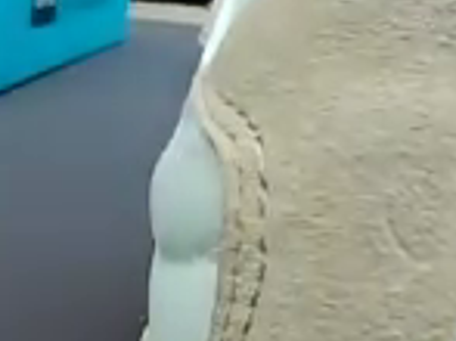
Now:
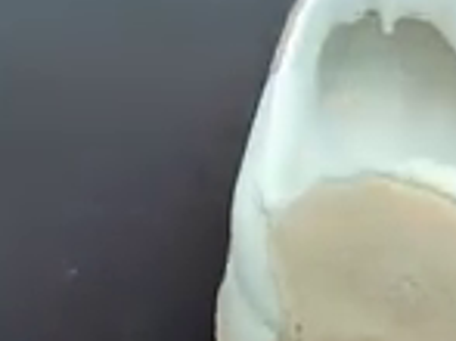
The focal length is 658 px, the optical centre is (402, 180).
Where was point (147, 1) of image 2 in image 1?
[67, 165]
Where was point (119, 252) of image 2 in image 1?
out of view
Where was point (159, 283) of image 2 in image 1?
out of view
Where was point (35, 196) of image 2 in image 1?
out of view
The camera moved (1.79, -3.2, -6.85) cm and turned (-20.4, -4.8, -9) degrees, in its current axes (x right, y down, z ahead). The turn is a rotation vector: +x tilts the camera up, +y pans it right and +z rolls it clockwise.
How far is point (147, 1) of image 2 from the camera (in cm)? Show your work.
Same point in image 1: (67, 165)
Lens distortion: too large to triangulate
Depth ≈ 35.6 cm
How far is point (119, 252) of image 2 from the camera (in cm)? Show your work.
Same point in image 1: out of view, so can't triangulate
Depth ≈ 21.7 cm
